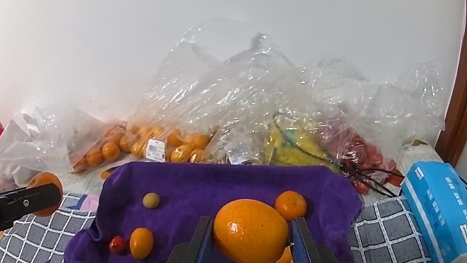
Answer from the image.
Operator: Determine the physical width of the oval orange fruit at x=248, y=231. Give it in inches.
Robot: about 1.4 inches
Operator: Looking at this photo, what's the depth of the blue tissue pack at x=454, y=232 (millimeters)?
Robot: about 210 millimeters
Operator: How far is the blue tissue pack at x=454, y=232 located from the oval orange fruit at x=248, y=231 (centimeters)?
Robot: about 27.0 centimeters
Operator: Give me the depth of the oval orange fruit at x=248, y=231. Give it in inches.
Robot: about 4.2 inches
